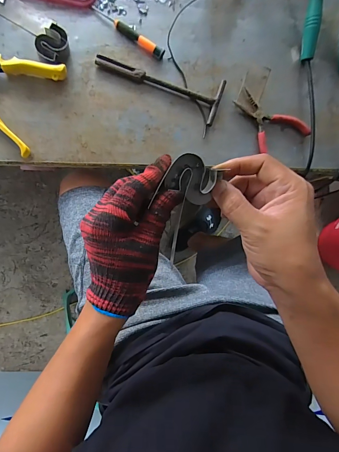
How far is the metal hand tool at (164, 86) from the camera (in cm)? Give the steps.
Edges: (94, 62), (224, 89)
Actual span across the view ≈ 22.9 cm
Span in the image = √((224 - 94)² + (89 - 62)²) = 133 px
Focal length ≈ 280 px
Distance = focal length · actual span / span in the image = 280 · 22.9 / 133 = 48.2 cm
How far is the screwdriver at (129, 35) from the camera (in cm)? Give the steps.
Edges: (92, 7), (163, 56)
Actual span across the view ≈ 14.5 cm
Span in the image = √((163 - 92)² + (56 - 7)²) = 86 px
Distance = focal length · actual span / span in the image = 280 · 14.5 / 86 = 47.2 cm
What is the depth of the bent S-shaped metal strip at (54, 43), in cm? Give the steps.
Edges: (53, 22), (53, 63)
Actual span across the view ≈ 6.8 cm
Span in the image = 63 - 22 = 41 px
Distance = focal length · actual span / span in the image = 280 · 6.8 / 41 = 46.4 cm
